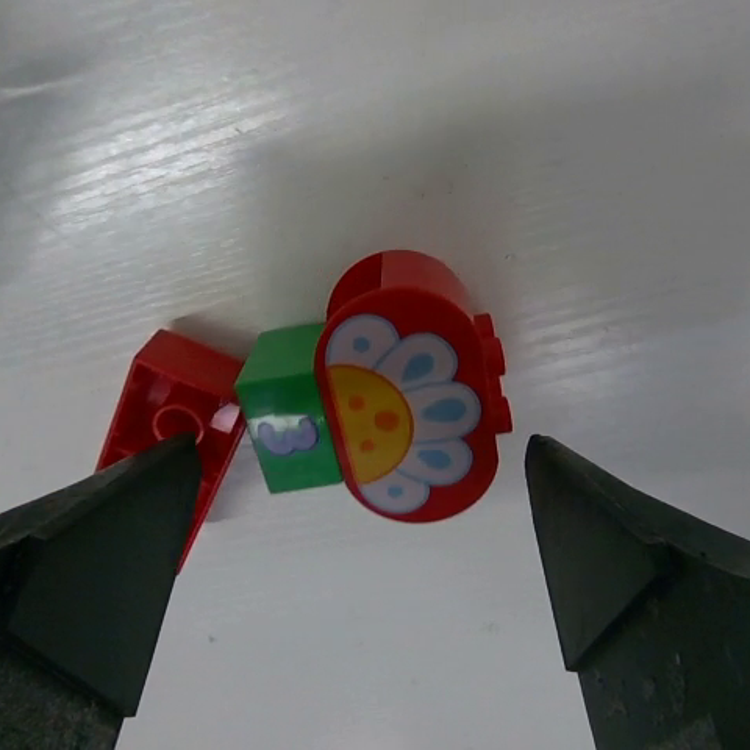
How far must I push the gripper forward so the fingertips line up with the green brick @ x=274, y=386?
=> 0.6 cm
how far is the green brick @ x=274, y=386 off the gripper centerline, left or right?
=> left 1.9 cm
